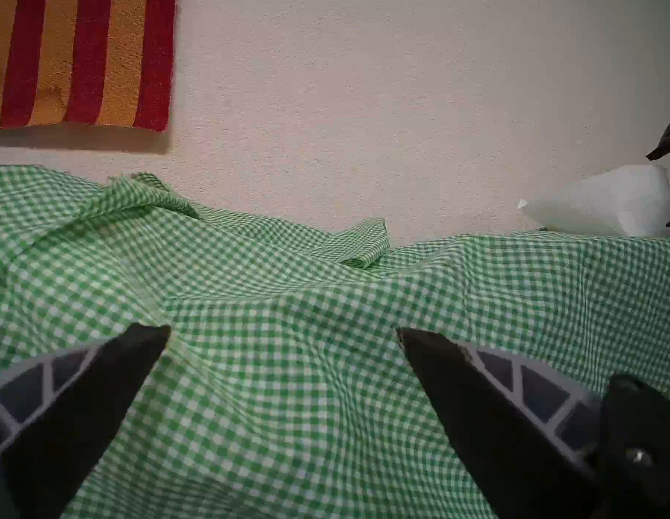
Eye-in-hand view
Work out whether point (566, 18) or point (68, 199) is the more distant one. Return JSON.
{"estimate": "point (566, 18)"}
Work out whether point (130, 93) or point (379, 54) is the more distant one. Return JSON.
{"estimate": "point (379, 54)"}
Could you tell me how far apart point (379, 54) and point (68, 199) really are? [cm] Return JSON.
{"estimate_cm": 48.6}
